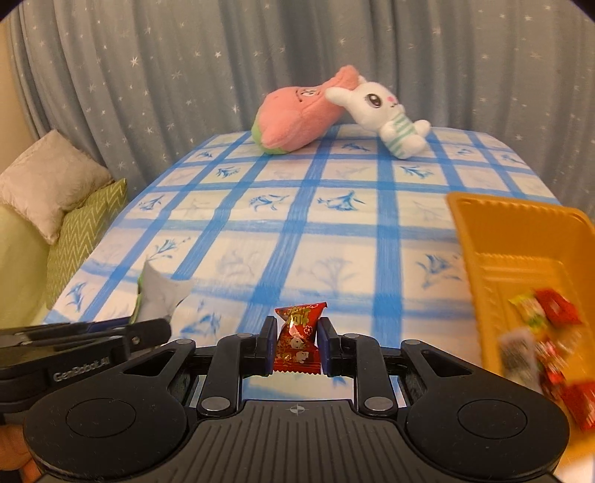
Prompt: Does the gap between the lens and the point at (526, 342) exceed 0.1 m? (yes/no)
Response: yes

Prompt: Does the gap between the lens and the point at (219, 240) exceed 0.2 m? (yes/no)
Response: yes

Prompt: Does the gap between the lens and the point at (378, 226) exceed 0.5 m? (yes/no)
Response: no

Prompt: Does the gap between the lens and the point at (285, 363) exceed 0.07 m? (yes/no)
Response: yes

